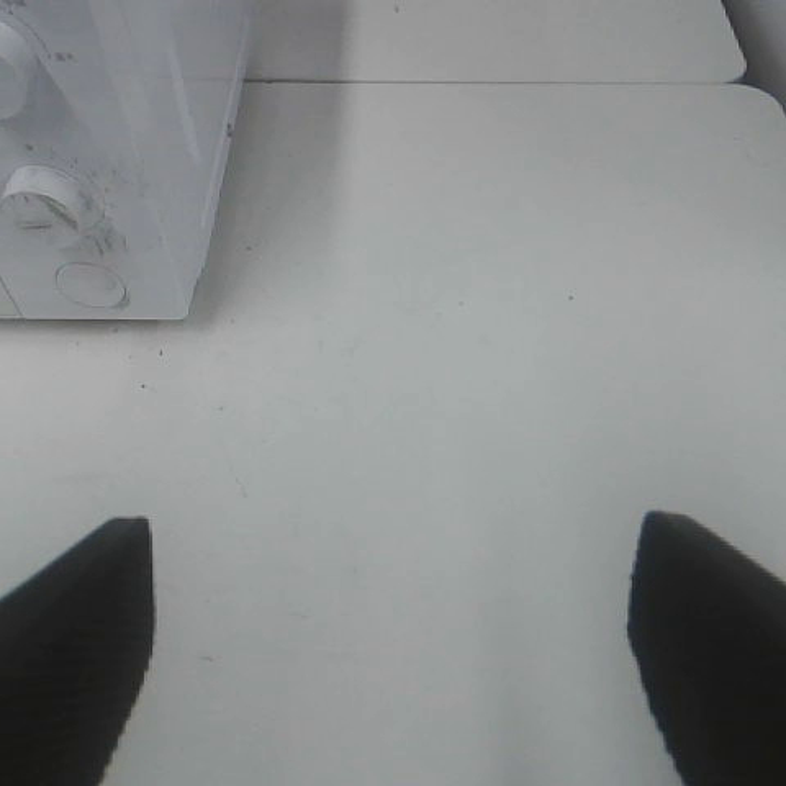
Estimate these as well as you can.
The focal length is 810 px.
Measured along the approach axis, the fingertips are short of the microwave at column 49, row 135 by 27.0 centimeters.
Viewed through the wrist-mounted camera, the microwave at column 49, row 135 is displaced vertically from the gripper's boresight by 3.6 centimeters up.
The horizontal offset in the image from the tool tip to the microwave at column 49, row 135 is 14.3 centimeters to the left.
